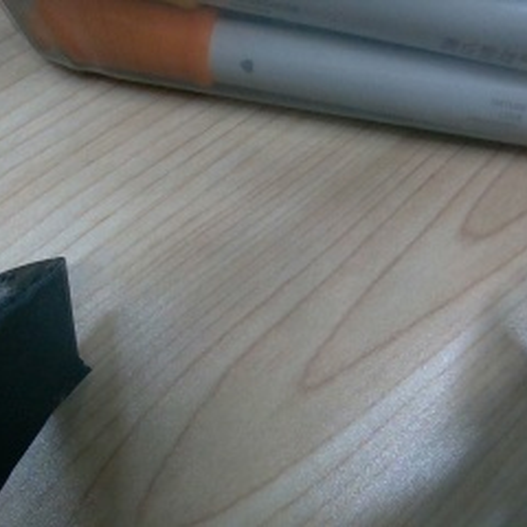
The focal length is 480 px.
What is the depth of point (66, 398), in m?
0.094
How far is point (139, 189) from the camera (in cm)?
11.4
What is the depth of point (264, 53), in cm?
11.3
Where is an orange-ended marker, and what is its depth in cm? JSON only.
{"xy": [200, 49], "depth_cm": 11.4}
